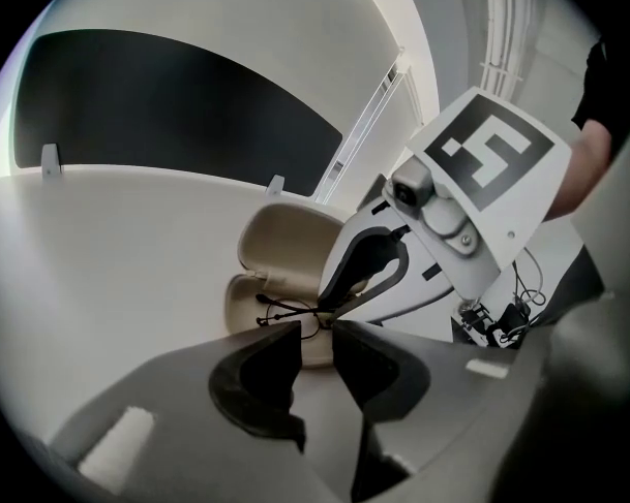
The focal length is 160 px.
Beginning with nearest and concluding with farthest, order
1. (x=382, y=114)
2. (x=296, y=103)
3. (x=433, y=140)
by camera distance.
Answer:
1. (x=433, y=140)
2. (x=296, y=103)
3. (x=382, y=114)

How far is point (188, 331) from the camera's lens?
0.096 m

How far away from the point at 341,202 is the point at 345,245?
103.3 centimetres

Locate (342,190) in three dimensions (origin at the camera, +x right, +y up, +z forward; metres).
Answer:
(0.188, 0.414, 1.003)

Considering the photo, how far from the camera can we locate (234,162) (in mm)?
302

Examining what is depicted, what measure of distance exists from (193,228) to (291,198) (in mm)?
337

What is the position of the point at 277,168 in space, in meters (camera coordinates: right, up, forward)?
(-0.100, 0.220, 0.381)

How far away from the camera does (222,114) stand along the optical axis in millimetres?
214

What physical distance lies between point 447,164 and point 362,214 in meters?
0.075

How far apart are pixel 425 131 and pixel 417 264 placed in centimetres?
9.3

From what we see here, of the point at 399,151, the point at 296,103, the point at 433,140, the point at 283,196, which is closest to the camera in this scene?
the point at 433,140

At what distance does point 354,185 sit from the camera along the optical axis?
1.048 meters

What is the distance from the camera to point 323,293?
0.456ft

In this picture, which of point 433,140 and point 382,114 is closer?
point 433,140

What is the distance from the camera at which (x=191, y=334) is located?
0.314ft

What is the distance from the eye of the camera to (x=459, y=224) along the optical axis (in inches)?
2.79

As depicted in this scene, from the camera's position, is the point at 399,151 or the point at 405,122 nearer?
the point at 405,122

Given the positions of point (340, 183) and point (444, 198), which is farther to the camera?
point (340, 183)

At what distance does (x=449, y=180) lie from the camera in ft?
0.216

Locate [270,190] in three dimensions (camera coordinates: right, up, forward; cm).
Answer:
(-12.4, 16.9, 40.8)

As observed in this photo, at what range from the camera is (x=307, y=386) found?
108mm

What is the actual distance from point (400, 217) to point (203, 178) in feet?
1.244

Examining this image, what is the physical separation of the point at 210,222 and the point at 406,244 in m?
0.246
